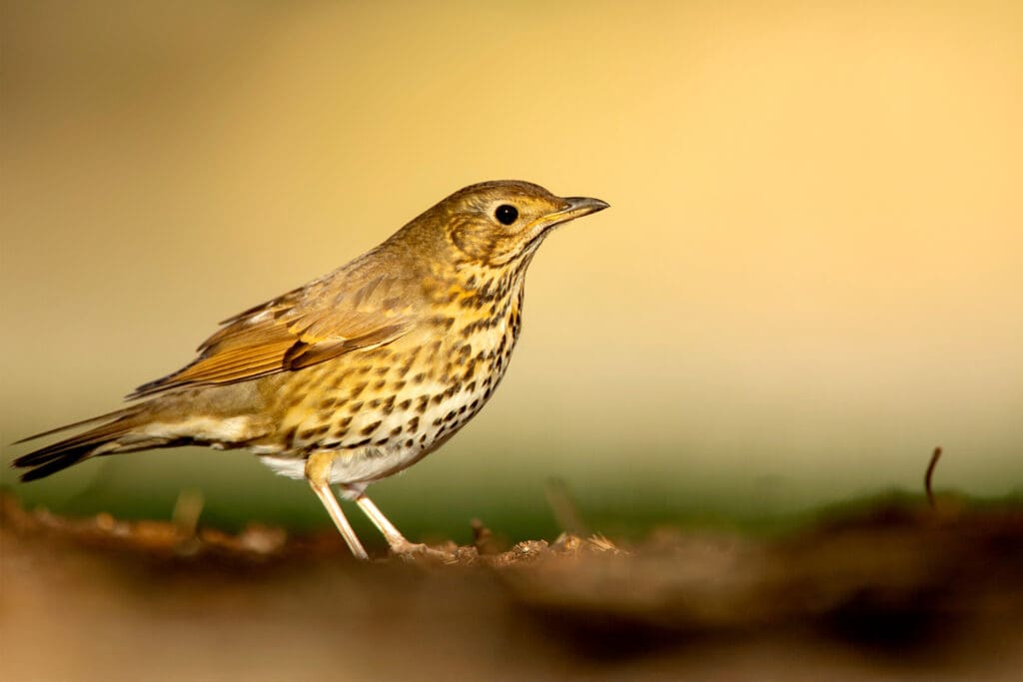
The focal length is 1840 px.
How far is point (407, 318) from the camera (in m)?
0.67
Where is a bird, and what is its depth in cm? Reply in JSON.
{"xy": [352, 359], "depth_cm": 66.0}
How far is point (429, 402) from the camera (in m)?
0.65
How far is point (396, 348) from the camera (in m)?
0.66
